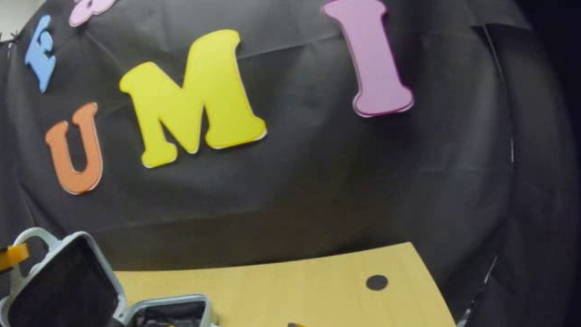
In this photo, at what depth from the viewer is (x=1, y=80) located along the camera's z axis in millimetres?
755

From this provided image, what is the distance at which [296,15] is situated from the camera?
661 mm

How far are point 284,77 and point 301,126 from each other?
0.460 feet

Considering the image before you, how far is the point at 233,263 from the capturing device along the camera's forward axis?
2.700 feet

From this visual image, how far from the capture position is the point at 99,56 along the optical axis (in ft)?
2.367

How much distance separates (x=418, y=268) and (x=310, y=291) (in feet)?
0.916

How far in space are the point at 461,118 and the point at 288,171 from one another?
0.499 metres

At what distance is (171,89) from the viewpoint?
72.3cm

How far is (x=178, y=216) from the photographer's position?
0.791 m

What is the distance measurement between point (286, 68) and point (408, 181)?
1.404 ft

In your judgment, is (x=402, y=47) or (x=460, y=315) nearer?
(x=402, y=47)

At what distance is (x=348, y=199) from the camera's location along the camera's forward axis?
758 millimetres

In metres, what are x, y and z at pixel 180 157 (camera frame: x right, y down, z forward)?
(-0.287, -0.026, 0.761)

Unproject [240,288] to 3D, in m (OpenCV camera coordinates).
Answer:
(-0.121, 0.359, 0.701)

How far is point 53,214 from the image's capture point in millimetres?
828

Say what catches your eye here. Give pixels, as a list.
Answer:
- suitcase (69, 297)
